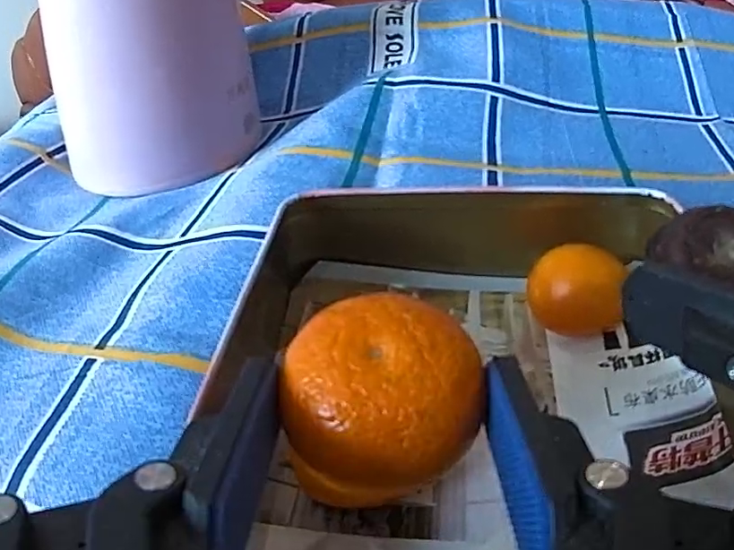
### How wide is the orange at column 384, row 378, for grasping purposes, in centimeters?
4.2 cm

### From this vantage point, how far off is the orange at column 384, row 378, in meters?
0.104 m

